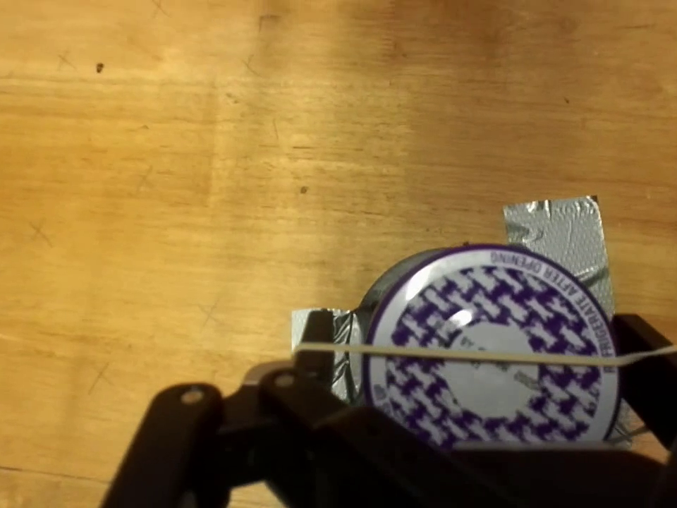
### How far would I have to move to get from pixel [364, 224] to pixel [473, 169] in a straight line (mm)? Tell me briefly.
approx 65 millimetres

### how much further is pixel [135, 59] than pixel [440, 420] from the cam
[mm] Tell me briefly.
Around 184 millimetres deeper.

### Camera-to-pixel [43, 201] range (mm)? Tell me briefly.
I'd estimate 306 millimetres.

